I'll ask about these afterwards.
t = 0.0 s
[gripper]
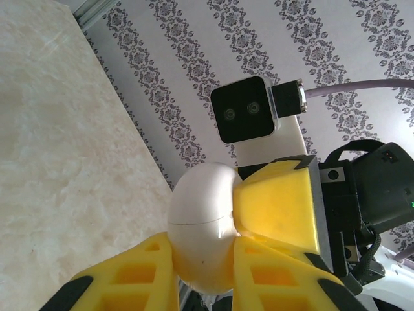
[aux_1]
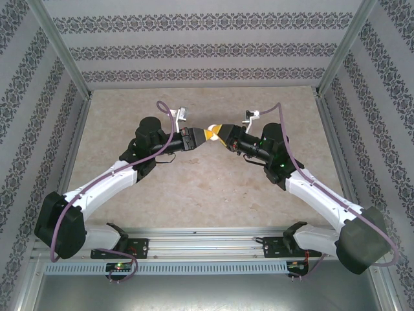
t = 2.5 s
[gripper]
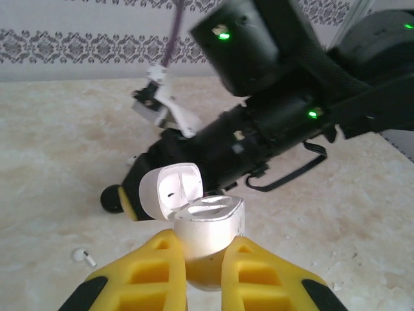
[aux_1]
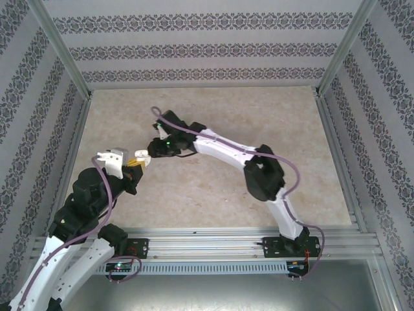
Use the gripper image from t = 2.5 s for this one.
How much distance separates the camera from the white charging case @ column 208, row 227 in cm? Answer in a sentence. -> The picture puts the white charging case @ column 208, row 227 at a depth of 8 centimeters.
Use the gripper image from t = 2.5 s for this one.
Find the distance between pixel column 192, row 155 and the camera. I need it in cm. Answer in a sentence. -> The picture puts pixel column 192, row 155 at a depth of 22 centimeters.
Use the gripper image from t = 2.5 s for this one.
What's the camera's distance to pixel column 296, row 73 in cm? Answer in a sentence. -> Pixel column 296, row 73 sits 18 centimeters from the camera.
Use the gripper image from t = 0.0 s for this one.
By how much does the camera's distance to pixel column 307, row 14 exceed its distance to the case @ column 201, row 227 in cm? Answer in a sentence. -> Subtracting the depth of the case @ column 201, row 227 from that of pixel column 307, row 14 gives 49 centimeters.
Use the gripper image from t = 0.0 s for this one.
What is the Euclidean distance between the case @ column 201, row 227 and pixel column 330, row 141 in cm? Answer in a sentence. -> Pixel column 330, row 141 lies at a distance from the case @ column 201, row 227 of about 63 centimeters.
